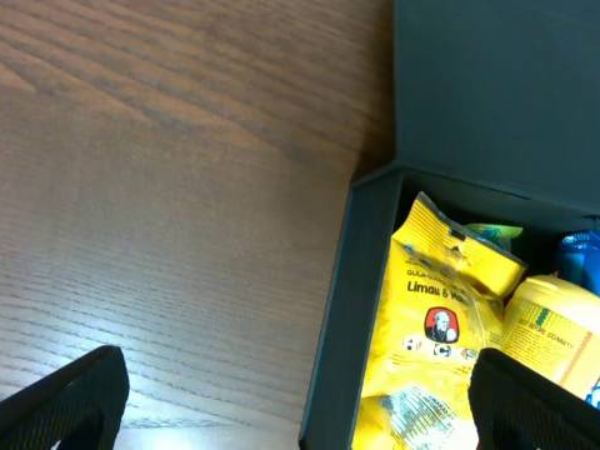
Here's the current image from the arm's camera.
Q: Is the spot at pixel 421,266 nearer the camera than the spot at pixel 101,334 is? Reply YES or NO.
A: YES.
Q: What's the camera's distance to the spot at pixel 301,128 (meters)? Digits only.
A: 0.28
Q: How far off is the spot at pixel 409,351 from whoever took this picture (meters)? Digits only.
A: 0.20
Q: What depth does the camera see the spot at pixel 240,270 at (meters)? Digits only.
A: 0.27
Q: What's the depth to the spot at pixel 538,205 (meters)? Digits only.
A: 0.23
